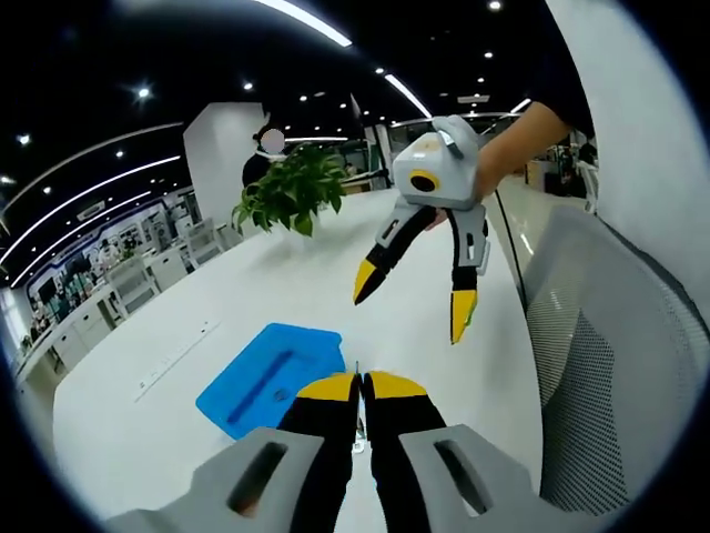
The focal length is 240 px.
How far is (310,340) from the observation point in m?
0.29

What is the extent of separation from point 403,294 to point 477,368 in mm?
203

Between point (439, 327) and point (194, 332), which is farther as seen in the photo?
point (194, 332)

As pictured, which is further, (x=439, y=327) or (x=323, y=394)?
(x=439, y=327)

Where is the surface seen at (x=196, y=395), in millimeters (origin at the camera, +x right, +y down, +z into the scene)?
(-249, 196, 252)

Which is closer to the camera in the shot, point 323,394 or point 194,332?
point 323,394

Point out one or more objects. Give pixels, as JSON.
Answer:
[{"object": "tweezers", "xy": [361, 424]}]

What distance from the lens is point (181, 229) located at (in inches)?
108.27

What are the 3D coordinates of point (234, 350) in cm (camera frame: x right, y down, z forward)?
(-21.9, 14.5, 34.9)

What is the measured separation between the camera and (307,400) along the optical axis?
0.08m

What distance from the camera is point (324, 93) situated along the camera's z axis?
3.46 meters

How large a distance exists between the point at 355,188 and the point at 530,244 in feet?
7.53

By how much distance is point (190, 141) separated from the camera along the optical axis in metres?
2.60

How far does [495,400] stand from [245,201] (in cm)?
79.8

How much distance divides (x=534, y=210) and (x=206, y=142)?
533.1 cm

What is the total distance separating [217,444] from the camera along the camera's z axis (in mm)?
179

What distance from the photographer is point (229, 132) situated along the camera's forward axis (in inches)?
100.62

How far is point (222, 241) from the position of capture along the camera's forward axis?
263.8 cm
